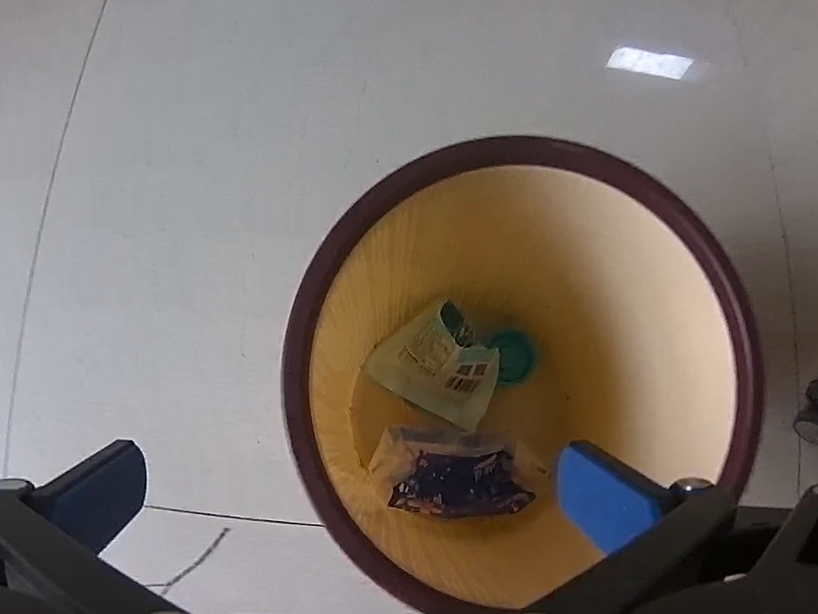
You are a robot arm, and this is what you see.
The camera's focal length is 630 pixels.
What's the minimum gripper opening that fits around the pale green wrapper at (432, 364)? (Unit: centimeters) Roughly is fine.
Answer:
About 10 centimeters
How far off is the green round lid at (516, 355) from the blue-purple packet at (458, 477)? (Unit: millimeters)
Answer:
About 119 millimeters
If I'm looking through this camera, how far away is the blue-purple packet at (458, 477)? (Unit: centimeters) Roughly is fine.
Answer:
About 47 centimeters
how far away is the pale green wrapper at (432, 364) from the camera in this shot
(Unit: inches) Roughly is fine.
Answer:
About 19 inches
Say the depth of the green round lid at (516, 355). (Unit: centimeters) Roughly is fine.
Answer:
About 52 centimeters
